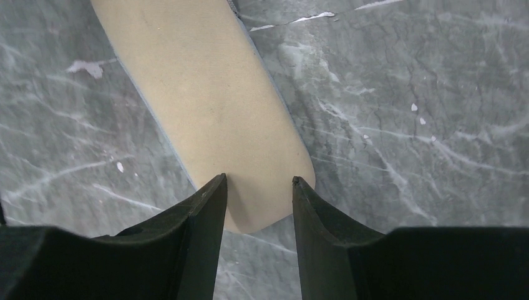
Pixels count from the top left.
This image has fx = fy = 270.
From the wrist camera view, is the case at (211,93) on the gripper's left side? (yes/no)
Yes.
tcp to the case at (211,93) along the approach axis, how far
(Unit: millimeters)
34
